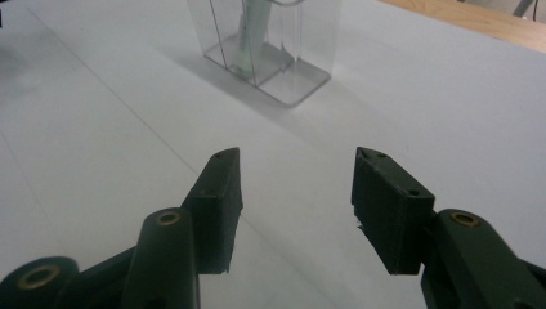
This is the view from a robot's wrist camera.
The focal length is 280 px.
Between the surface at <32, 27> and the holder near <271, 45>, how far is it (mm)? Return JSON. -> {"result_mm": 342}
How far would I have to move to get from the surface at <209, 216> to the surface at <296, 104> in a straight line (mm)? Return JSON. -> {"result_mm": 179}
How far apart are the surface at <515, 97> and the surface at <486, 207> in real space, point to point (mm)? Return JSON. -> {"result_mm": 116}
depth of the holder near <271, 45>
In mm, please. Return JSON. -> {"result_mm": 202}
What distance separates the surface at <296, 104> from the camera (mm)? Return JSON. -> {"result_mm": 239}
